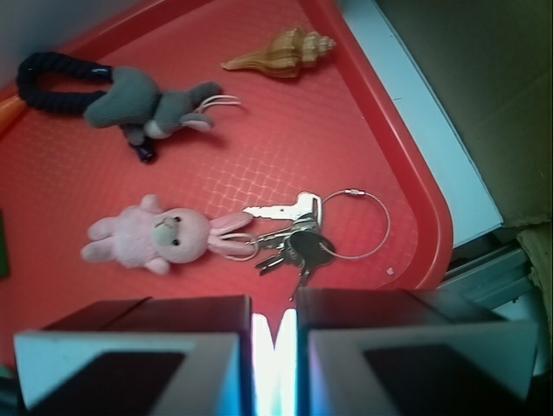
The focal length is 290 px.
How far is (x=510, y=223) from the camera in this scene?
0.187 metres

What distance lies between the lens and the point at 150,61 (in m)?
0.240

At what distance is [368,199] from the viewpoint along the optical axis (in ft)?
0.661

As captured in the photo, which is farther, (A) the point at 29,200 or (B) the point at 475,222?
(A) the point at 29,200

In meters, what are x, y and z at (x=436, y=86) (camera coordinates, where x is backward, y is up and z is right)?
(-0.205, 0.094, 0.130)

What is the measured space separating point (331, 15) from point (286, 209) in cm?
15.1

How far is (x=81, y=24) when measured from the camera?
23.6 cm

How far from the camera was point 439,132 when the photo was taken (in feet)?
0.677

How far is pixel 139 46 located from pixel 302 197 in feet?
0.653

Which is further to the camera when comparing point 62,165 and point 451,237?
point 62,165

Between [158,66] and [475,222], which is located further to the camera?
[158,66]

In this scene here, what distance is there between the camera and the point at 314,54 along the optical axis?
201mm

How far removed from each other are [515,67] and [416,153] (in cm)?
7.2

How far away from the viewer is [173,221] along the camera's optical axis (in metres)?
0.184

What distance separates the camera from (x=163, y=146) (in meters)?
0.226

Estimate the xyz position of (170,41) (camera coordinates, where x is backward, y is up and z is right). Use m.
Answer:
(-0.241, 0.149, -0.080)

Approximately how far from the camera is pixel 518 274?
17.9 cm

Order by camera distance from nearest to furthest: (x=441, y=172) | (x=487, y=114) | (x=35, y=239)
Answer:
(x=487, y=114), (x=441, y=172), (x=35, y=239)

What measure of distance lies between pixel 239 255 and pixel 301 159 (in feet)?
0.274

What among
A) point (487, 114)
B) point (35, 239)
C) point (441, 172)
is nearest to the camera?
point (487, 114)

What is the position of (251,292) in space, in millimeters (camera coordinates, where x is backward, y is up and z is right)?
(-203, -57, -8)

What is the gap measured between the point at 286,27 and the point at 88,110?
16.5 centimetres

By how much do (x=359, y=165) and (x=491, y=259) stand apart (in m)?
0.110
